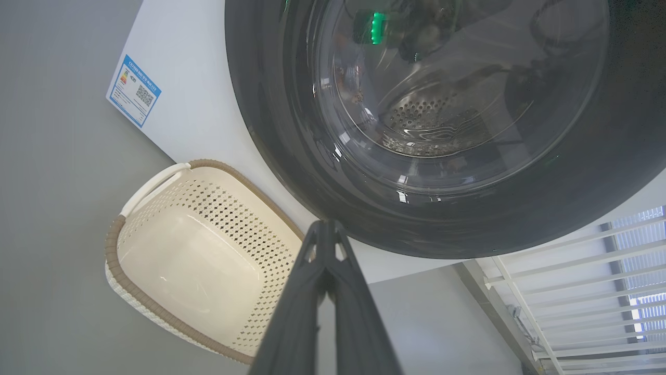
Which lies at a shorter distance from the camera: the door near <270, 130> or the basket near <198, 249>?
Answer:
The door is nearer.
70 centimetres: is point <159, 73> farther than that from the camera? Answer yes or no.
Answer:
No.
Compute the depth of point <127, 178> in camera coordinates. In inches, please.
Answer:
Maybe 16.1 inches.
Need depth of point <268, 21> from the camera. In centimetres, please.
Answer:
It's roughly 25.4 centimetres from the lens.
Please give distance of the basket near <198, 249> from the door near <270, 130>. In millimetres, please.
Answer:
284 millimetres or so.
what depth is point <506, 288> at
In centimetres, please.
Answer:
Roughly 151.9 centimetres.
